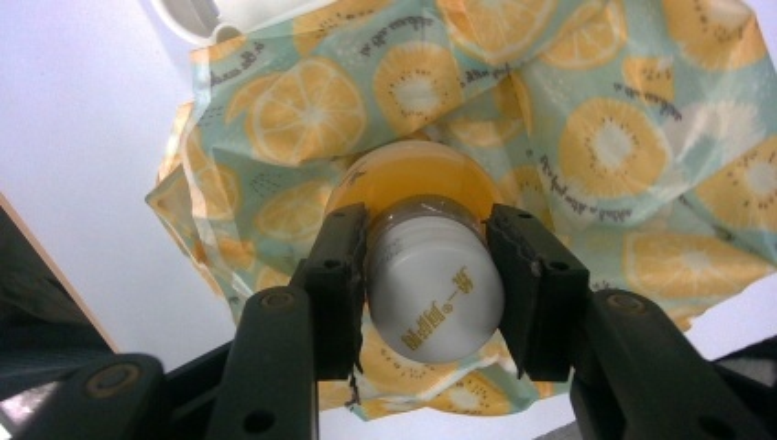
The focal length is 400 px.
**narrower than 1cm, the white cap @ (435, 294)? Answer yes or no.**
no

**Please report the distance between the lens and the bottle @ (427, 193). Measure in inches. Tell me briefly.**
In this image, the depth of the bottle @ (427, 193) is roughly 5.0in.

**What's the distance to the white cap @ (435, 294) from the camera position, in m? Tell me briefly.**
The z-distance from the camera to the white cap @ (435, 294) is 0.089m.

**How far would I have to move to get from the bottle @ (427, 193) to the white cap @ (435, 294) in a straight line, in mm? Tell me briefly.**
The distance of the bottle @ (427, 193) from the white cap @ (435, 294) is about 46mm.

